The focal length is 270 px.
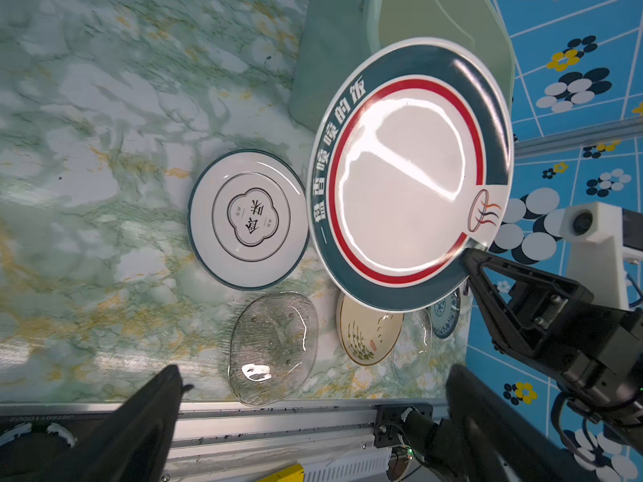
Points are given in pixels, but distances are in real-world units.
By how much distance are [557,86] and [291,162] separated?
27.98 inches

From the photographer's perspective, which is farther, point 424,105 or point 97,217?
point 97,217

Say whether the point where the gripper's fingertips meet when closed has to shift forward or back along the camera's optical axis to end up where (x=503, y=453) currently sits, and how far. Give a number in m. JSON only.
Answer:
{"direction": "back", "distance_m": 0.024}

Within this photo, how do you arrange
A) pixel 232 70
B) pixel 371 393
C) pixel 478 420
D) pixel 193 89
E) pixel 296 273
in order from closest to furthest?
pixel 478 420
pixel 193 89
pixel 232 70
pixel 296 273
pixel 371 393

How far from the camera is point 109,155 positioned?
0.276m

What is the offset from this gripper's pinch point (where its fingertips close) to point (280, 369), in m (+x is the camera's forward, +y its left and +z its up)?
(0.323, 0.059, -0.136)

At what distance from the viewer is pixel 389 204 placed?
207 mm

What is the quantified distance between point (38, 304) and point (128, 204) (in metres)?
0.116

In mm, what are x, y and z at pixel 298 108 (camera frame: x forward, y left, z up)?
(394, 35, 187)

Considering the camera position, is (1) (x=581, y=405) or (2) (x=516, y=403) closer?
(1) (x=581, y=405)

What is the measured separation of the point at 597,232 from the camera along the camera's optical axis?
22.5cm

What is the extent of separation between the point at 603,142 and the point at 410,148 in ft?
2.961

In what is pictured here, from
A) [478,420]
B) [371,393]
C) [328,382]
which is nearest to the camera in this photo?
[478,420]

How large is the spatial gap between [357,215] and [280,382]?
1.060 feet

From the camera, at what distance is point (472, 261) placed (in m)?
0.230

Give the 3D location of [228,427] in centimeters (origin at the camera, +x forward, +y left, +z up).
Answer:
(37.4, 12.6, -23.3)

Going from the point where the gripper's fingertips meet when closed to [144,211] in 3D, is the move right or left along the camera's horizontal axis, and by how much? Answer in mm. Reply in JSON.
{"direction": "left", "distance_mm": 198}

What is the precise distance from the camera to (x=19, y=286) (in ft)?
0.792

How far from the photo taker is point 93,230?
272 mm

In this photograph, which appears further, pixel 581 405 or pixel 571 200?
pixel 571 200

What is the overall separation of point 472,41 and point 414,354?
1.970ft

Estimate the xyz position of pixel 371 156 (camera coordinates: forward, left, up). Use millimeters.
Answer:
(189, -35, 57)

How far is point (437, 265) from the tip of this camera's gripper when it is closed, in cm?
17.1

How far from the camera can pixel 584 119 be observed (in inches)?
28.66

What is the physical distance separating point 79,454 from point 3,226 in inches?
11.69

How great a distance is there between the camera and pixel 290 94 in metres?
0.410

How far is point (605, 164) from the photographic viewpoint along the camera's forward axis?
729mm
